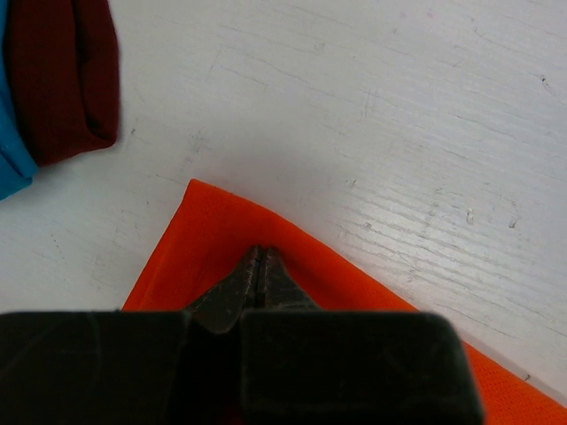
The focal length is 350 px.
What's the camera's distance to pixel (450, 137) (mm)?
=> Approximately 145 mm.
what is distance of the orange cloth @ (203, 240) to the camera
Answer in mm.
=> Depth: 157 mm.
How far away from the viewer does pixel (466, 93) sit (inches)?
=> About 5.7 in from the camera.
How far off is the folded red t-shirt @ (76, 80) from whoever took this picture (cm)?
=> It's about 14.4 cm away.
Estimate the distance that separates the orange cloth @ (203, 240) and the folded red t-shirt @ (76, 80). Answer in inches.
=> ~3.4 in
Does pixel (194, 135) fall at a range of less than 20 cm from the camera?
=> yes
